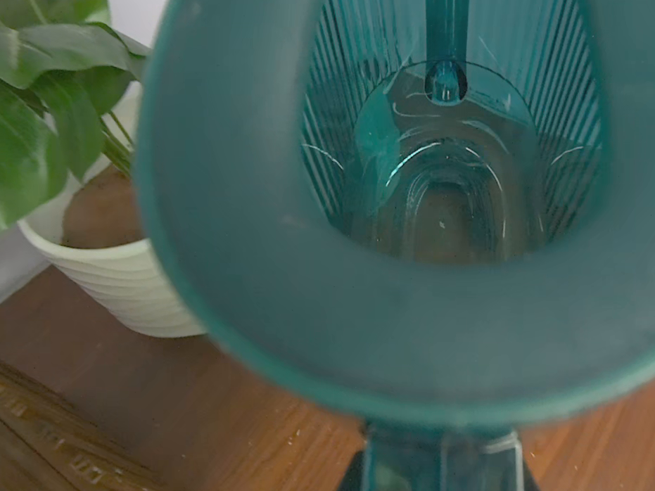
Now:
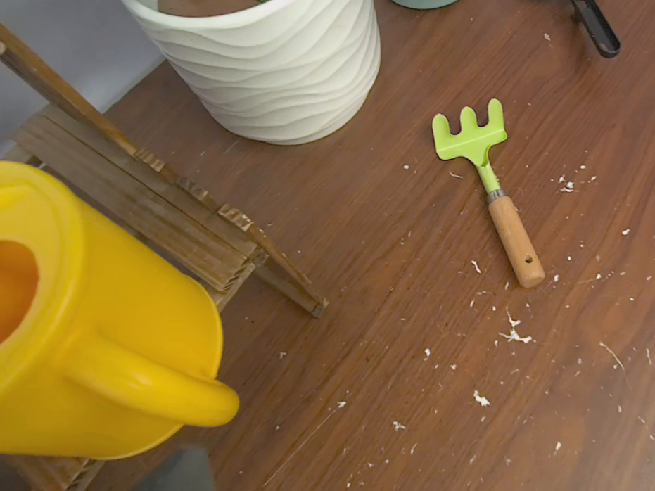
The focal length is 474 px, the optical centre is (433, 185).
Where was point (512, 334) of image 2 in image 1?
out of view
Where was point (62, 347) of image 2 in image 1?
out of view
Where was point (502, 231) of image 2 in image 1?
hidden
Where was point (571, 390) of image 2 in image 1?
out of view
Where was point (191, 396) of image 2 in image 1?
out of view
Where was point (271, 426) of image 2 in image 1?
out of view
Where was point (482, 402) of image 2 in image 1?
out of view
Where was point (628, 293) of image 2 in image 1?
out of view
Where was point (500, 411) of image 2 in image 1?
out of view
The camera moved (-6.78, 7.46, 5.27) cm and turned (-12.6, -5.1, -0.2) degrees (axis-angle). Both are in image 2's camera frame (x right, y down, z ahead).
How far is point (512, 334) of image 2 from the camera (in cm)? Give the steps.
Same point in image 1: out of view, so can't triangulate
Depth by eye ≈ 41.9 cm
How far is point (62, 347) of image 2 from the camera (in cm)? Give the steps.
Same point in image 1: out of view, so can't triangulate
Depth by eye ≈ 15.9 cm
